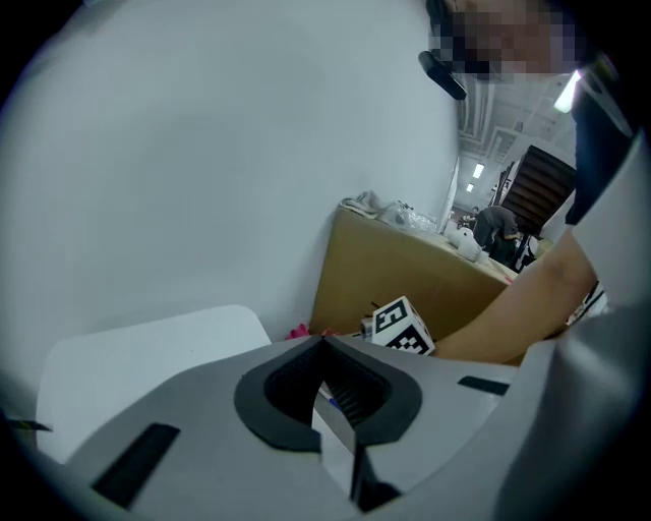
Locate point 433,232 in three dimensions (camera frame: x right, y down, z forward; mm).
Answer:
(473, -121, 576)

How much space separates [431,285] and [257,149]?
0.45 meters

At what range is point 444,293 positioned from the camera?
0.27 metres

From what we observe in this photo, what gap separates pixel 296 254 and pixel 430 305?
36.7 cm

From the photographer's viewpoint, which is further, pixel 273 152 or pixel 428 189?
pixel 428 189

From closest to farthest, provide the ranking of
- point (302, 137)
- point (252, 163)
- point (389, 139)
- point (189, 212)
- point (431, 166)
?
point (189, 212), point (252, 163), point (302, 137), point (389, 139), point (431, 166)

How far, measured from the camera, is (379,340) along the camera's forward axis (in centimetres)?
17.4

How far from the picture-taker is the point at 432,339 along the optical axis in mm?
295

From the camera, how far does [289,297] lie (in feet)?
1.63

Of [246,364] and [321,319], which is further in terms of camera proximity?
[321,319]

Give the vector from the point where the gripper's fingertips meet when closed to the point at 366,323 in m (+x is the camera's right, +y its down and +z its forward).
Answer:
(0.059, 0.045, 0.117)

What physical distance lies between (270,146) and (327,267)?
386mm

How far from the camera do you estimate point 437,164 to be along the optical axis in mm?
1182

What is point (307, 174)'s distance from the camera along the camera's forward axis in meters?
0.34

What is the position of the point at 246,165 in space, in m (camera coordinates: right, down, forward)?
(-0.145, -0.179, 0.243)

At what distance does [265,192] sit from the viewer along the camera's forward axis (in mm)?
296

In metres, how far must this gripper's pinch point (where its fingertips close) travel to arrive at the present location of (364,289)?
0.33

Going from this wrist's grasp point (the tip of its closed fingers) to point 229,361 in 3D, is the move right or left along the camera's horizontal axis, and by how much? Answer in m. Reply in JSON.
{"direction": "left", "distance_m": 0.058}

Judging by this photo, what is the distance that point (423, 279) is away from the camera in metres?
0.30

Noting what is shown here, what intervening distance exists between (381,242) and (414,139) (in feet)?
2.48

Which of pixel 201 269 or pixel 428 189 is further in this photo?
pixel 428 189

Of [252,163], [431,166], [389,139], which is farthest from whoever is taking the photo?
[431,166]

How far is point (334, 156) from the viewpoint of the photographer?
0.37m

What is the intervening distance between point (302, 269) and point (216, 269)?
251 millimetres

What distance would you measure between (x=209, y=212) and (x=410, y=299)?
0.46m

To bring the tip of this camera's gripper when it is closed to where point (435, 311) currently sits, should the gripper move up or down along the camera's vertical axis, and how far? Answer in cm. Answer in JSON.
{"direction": "down", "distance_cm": 6.1}

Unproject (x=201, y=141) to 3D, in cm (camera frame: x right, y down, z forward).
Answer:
(-19.7, -19.2, 17.1)
